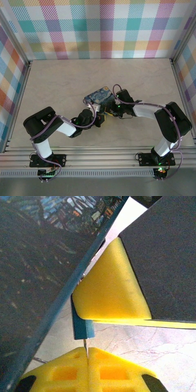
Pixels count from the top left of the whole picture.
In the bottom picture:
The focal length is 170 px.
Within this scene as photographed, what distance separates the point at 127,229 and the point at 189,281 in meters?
0.028

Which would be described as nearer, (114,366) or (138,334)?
(114,366)

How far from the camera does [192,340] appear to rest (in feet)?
0.720

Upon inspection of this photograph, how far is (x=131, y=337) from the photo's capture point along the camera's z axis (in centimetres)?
15.8

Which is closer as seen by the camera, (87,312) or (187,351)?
(87,312)

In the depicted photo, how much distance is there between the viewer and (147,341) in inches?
6.66

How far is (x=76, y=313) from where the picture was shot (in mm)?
88

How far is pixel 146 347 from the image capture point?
165 millimetres

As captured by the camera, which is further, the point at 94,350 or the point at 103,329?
the point at 103,329

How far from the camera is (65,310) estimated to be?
0.130 meters

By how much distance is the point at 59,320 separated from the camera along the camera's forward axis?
123 mm

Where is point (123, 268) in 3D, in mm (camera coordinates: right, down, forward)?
(9, -9, 61)

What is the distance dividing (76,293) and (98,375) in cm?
3.9

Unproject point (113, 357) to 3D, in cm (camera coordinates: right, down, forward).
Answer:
(0.7, 2.9, 7.8)

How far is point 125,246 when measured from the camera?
0.203 ft

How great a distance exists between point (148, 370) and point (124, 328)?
0.298 ft

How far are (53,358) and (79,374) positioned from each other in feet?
0.167
